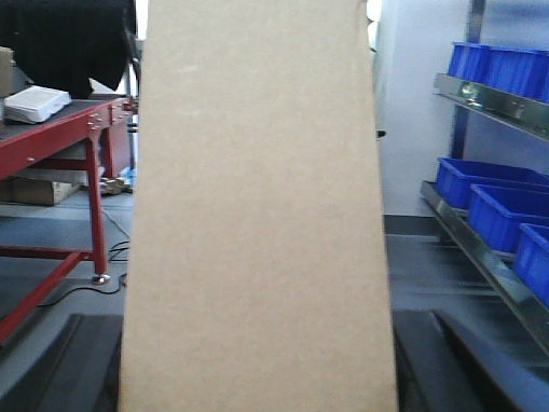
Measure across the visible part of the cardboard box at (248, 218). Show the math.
Physical size ~ 4.2 cm
Opposite edges: (134, 218), (382, 218)
Apparent size = 382 - 134 = 248 px
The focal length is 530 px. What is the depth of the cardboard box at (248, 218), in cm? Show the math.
Depth = focal length * physical size / apparent size = 530 * 4.2 / 248 = 9.0 cm
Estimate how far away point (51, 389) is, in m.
0.081
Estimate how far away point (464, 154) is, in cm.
257.8
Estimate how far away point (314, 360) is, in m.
0.086
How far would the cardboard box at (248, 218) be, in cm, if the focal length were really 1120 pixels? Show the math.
Depth = focal length * physical size / apparent size = 1120 * 4.2 / 248 = 19.0 cm
